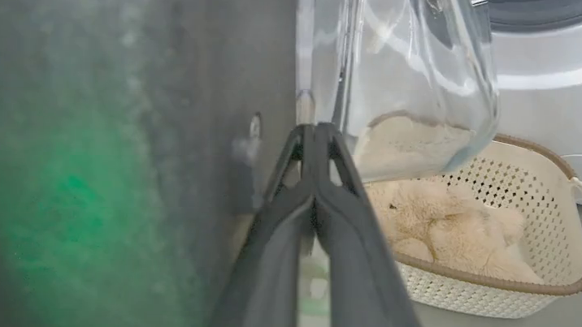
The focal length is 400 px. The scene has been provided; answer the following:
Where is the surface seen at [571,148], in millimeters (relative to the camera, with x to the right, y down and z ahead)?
(418, -19, 555)

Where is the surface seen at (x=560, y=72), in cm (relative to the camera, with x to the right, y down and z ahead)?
(35.9, -11.9, 48.5)

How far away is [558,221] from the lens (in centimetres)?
53.7

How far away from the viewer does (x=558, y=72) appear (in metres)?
0.486

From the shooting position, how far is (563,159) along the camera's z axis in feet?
1.880

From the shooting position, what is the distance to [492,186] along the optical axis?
0.629 metres

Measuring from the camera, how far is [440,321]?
56.7cm

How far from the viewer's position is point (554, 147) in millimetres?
563

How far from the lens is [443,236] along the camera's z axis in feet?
1.739

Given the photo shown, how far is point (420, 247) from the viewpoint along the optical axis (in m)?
0.532

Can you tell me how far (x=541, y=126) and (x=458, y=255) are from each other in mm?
228

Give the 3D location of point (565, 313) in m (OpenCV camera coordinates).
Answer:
(0.398, 0.221, 0.565)

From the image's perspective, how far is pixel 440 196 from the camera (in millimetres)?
525
